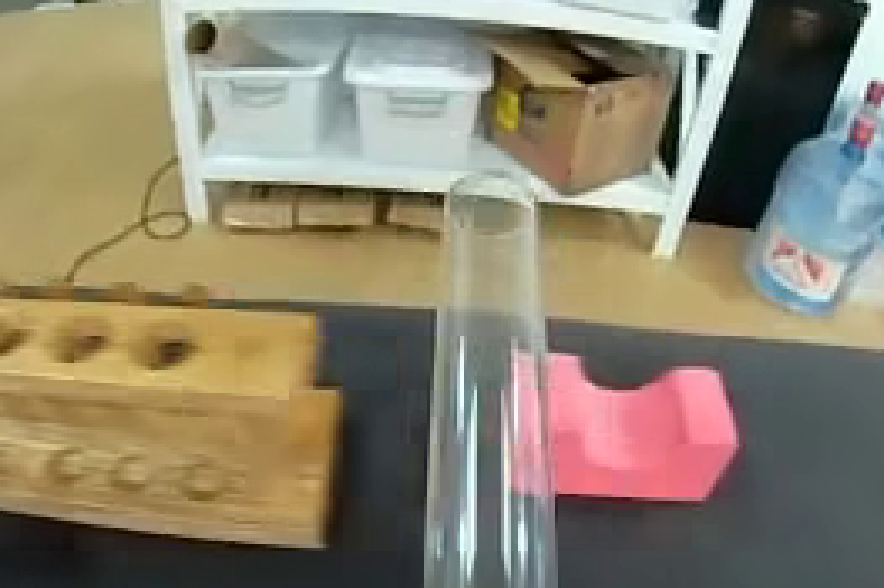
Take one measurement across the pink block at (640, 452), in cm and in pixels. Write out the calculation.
True span: about 4.9 cm
Endpoints: (638, 502), (644, 384)
Span in the image = sqrt((644 - 638)^2 + (502 - 384)^2) = 118 px
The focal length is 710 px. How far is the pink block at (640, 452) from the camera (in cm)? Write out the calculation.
Depth = focal length * true span / span in the image = 710 * 4.9 / 118 = 29.5 cm
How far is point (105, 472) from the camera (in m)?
0.238
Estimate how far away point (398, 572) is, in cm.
24.9
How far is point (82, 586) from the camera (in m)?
0.219
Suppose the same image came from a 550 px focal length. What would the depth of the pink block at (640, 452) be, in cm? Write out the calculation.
Depth = focal length * true span / span in the image = 550 * 4.9 / 118 = 22.8 cm
